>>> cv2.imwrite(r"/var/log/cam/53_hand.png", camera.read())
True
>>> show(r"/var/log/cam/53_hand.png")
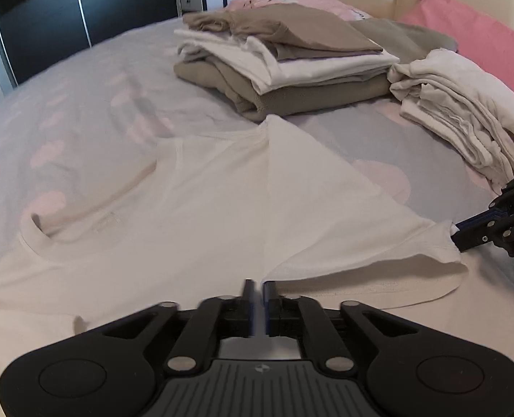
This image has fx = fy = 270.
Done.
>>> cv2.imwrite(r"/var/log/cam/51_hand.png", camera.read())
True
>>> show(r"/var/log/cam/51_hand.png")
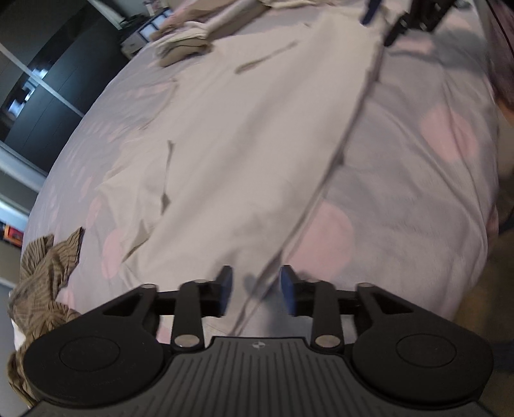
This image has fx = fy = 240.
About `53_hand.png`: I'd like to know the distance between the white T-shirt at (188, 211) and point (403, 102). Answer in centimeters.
32.6 cm
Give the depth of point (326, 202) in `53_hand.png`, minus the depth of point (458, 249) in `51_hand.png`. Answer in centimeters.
8.0 cm
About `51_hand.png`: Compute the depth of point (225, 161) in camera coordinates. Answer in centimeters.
23.2 cm
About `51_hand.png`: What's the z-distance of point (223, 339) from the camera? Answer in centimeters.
6.1 cm
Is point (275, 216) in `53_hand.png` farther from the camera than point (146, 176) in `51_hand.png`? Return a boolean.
false
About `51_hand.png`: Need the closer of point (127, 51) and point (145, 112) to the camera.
point (145, 112)
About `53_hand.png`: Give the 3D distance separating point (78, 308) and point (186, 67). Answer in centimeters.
39.6 cm
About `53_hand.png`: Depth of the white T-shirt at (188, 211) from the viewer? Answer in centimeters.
21.9 cm
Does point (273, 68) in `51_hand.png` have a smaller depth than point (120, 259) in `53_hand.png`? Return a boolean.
false
